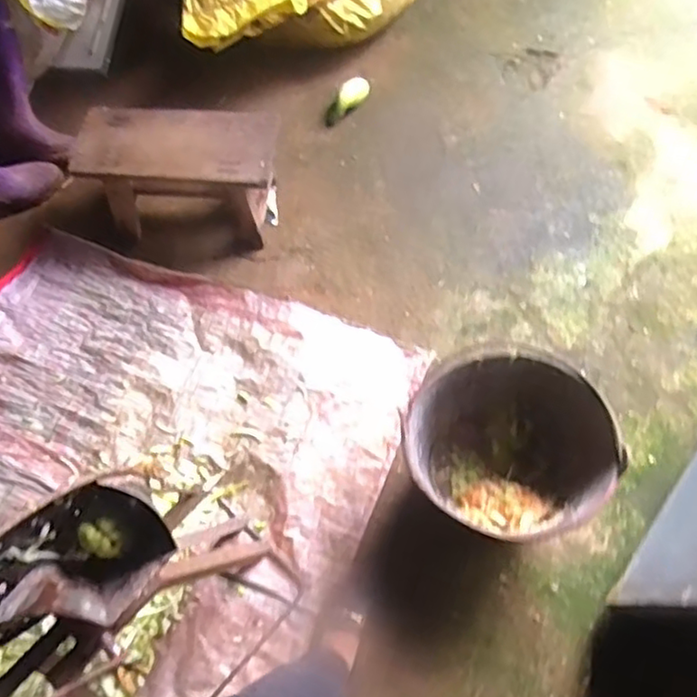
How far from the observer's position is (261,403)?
4.372 ft

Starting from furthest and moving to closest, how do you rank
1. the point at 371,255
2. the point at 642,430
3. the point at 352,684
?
the point at 371,255
the point at 642,430
the point at 352,684

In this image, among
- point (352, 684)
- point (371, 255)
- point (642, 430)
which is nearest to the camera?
point (352, 684)

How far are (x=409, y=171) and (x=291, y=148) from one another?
0.940 ft

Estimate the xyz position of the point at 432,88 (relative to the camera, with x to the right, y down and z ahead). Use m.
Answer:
(0.206, -0.641, 1.613)

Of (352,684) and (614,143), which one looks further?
(614,143)

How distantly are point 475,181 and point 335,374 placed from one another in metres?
0.571

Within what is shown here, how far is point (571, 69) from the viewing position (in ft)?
5.369

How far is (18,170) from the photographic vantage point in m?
1.505

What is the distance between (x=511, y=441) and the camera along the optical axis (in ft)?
4.096

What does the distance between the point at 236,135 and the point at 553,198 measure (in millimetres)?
724

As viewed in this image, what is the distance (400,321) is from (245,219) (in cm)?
40.3

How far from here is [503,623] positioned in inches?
46.65

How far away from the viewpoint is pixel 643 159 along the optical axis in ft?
4.982

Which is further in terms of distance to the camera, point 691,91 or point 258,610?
point 691,91

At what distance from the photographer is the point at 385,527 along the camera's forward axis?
122.4 centimetres

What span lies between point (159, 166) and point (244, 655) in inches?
37.34

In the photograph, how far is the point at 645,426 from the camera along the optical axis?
1287 mm

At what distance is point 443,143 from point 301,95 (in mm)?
400

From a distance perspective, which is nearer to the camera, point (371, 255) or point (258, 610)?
point (258, 610)

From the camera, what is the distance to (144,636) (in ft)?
3.815

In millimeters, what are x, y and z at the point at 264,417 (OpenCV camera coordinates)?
(-170, 139, 1322)

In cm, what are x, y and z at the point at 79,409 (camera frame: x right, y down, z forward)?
(-55.2, 12.5, 134.8)
